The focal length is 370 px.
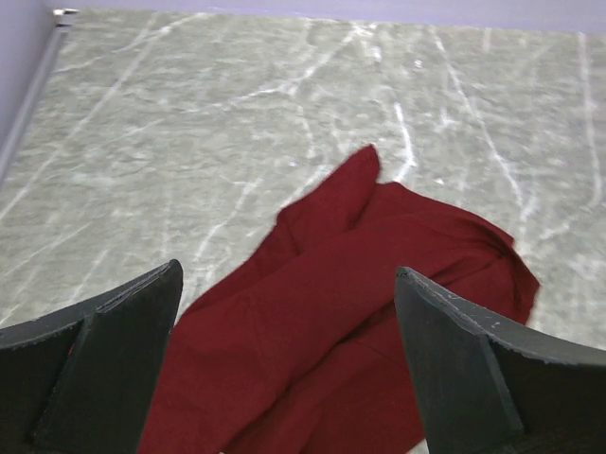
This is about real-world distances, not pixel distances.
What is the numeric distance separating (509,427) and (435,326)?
0.125ft

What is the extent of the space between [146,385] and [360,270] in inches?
9.62

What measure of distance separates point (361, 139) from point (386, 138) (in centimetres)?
3.3

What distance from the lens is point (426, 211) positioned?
1.310ft

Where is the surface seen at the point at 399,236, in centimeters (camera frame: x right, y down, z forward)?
(9.6, 0.7, 36.5)

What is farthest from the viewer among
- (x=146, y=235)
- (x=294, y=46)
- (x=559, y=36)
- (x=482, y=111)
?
(x=559, y=36)

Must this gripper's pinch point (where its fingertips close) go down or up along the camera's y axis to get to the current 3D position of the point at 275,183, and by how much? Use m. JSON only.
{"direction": "up", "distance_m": 0.072}

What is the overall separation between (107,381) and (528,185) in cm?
49.1

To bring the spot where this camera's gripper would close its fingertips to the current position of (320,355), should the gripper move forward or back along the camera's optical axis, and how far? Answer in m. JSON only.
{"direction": "forward", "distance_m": 0.146}

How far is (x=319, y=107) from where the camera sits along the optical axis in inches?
19.12

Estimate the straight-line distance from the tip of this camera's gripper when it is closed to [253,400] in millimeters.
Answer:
187

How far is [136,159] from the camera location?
0.44 m

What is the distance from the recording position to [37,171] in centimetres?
42.4

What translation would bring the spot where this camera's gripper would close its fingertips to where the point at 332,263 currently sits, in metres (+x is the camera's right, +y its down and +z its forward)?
(0.035, 0.015, 0.202)

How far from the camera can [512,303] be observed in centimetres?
36.5

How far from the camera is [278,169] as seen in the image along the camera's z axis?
0.44 meters

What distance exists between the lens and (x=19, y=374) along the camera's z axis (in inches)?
2.58

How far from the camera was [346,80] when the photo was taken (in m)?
0.51

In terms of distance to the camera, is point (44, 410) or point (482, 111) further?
point (482, 111)

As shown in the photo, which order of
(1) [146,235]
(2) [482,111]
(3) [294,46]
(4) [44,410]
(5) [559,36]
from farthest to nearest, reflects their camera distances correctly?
(5) [559,36]
(3) [294,46]
(2) [482,111]
(1) [146,235]
(4) [44,410]

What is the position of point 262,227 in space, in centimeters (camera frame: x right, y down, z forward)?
(-4.2, -0.2, 40.6)

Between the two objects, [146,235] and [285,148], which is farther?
[285,148]

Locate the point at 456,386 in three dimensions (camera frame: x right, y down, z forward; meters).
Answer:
(0.038, 0.038, 0.090)

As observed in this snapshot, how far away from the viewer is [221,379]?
11.96 inches

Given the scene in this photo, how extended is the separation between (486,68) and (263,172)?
36.8 cm

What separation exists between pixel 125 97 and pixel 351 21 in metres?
0.35

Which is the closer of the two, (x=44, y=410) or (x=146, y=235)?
(x=44, y=410)
